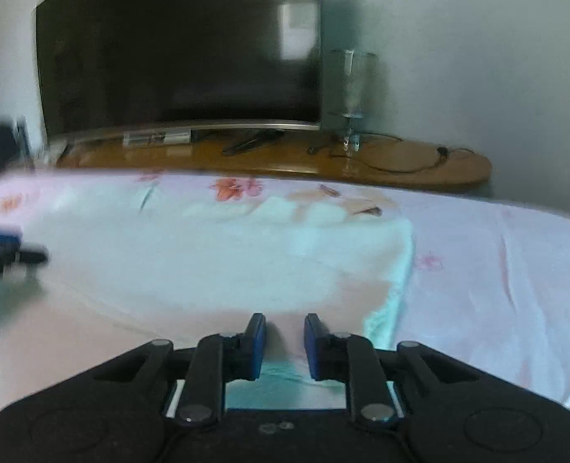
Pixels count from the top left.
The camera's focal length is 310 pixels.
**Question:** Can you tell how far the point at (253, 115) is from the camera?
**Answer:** around 80.1 cm

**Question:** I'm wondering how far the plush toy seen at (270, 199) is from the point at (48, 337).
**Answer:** I'd need a view that shows the plush toy, and this one doesn't.

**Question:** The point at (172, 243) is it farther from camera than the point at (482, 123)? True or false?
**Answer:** false

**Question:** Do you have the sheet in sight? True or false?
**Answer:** true

